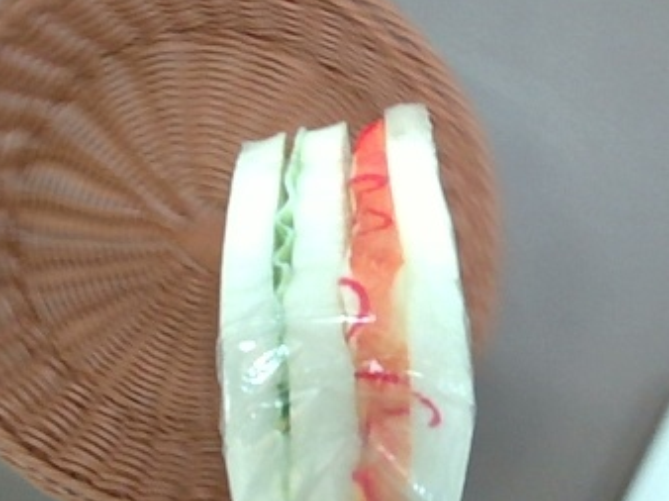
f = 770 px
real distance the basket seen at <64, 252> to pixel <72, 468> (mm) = 115
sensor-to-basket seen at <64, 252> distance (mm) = 429
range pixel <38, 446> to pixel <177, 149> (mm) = 169
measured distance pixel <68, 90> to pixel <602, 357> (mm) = 322
